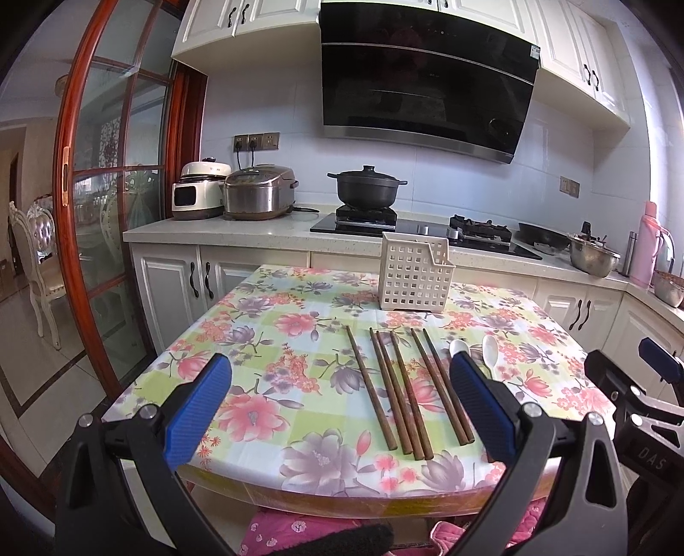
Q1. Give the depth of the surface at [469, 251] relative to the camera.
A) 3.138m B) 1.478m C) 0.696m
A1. C) 0.696m

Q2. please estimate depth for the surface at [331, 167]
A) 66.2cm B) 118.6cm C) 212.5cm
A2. B) 118.6cm

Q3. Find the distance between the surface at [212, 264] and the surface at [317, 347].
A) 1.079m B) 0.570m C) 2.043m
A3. B) 0.570m

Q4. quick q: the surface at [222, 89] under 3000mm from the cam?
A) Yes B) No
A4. A) Yes

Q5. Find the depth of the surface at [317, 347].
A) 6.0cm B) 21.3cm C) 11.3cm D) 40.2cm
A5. D) 40.2cm

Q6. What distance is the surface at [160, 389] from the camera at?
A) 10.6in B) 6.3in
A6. A) 10.6in

